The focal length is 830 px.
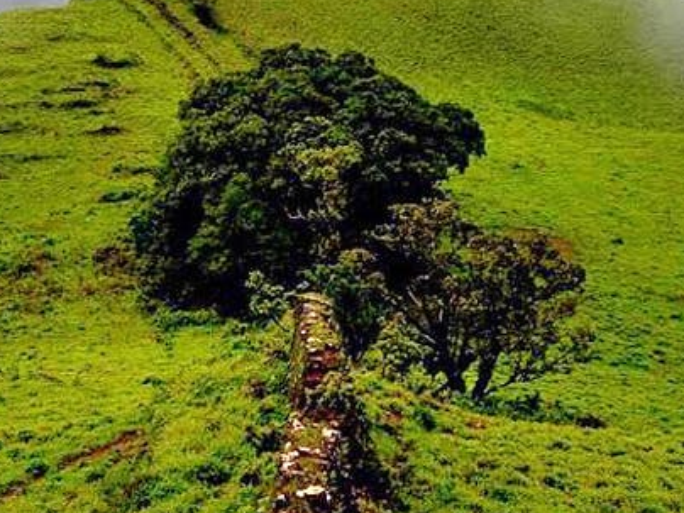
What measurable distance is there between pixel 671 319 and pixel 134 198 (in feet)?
107

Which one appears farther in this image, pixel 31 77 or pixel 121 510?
pixel 31 77

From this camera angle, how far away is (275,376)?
21820 mm

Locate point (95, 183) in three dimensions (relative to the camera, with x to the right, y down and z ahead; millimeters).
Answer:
(-17279, -5154, 56807)

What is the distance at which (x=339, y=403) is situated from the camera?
57.1ft

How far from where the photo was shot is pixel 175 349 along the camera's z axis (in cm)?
3539

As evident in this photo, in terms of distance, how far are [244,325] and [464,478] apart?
61.9 ft

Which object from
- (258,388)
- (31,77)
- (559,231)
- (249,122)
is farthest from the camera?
(31,77)

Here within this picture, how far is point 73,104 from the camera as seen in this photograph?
7027cm

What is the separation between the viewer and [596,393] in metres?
35.5

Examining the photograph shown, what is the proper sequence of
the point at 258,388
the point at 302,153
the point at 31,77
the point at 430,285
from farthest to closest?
the point at 31,77 > the point at 302,153 > the point at 430,285 > the point at 258,388

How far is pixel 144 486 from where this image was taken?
18.4 m

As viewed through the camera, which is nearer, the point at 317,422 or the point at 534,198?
the point at 317,422

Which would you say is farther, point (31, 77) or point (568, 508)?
point (31, 77)

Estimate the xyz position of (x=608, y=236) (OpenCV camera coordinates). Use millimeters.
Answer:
(16249, -1163, 53936)

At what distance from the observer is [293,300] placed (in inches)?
1064

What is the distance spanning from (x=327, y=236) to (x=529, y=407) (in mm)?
10953

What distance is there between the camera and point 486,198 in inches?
2238

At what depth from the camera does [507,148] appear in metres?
68.5

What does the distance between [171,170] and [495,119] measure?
38.8 meters

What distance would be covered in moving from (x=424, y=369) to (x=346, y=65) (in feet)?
96.3

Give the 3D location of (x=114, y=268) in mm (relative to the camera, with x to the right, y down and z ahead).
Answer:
(-12777, 636, 45341)

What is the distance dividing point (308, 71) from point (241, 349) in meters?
25.6
